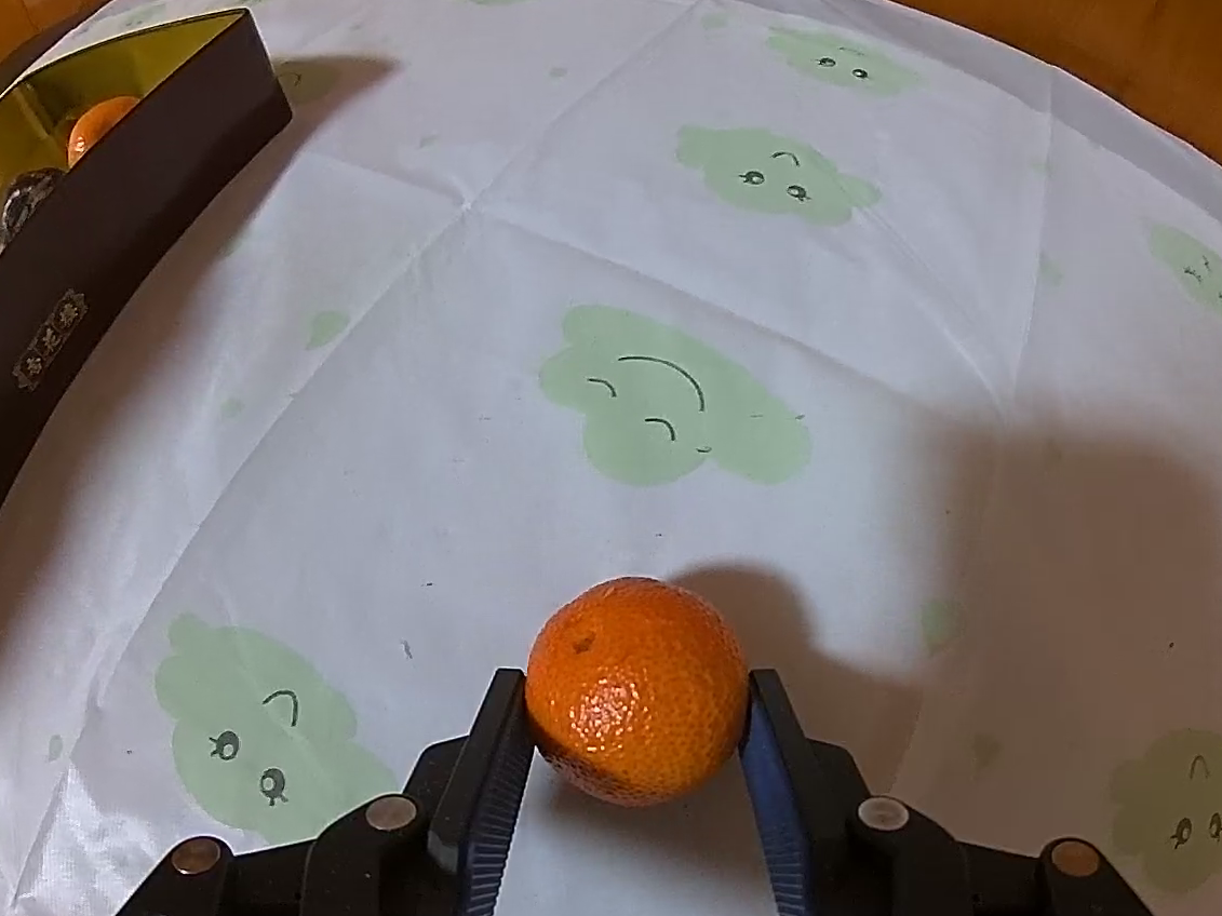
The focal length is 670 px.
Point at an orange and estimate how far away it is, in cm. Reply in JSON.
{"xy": [639, 674], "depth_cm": 10.0}
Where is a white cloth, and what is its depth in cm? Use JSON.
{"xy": [999, 416], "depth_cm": 15.9}
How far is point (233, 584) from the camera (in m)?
0.138
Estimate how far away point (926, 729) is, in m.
0.128
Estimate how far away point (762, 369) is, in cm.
16.3
